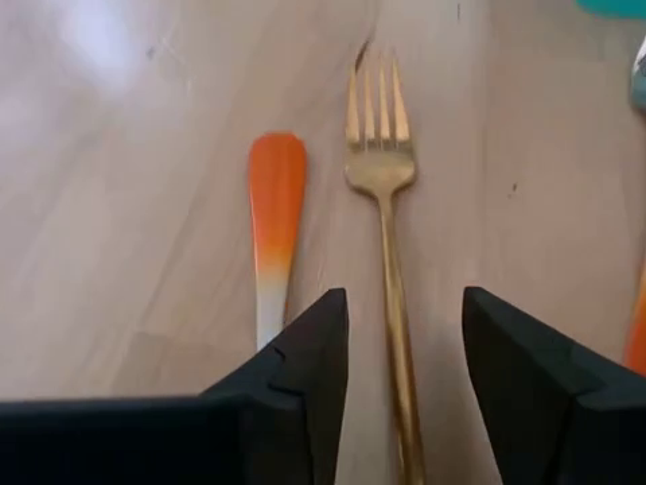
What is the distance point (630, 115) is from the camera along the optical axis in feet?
0.49

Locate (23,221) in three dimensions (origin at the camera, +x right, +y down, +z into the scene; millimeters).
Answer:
(-96, -7, 149)

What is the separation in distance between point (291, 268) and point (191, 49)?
111 mm

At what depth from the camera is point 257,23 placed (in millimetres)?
190

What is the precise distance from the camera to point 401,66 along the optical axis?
17.1cm

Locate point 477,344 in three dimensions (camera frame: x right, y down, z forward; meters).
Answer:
(0.033, 0.022, 0.090)

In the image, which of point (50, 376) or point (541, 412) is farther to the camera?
point (50, 376)

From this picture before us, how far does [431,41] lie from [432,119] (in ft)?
0.14

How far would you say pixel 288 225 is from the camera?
0.452 feet

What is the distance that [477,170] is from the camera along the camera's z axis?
0.474ft

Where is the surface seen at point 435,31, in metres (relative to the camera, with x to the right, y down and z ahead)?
(0.048, -0.089, 0.180)

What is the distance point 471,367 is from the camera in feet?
0.31

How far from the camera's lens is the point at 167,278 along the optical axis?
13.4 cm

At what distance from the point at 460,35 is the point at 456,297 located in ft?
0.39

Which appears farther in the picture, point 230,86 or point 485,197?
point 230,86

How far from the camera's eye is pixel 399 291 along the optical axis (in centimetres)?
12.5

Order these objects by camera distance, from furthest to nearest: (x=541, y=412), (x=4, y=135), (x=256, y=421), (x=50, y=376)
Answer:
(x=4, y=135) > (x=50, y=376) > (x=541, y=412) > (x=256, y=421)

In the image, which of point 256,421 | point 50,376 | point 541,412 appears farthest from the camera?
point 50,376

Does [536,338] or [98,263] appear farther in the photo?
[98,263]

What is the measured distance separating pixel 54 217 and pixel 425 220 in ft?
0.39

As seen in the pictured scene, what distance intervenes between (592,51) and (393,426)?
16.5 centimetres

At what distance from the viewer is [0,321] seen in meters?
0.13

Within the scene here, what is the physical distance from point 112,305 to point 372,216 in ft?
0.27
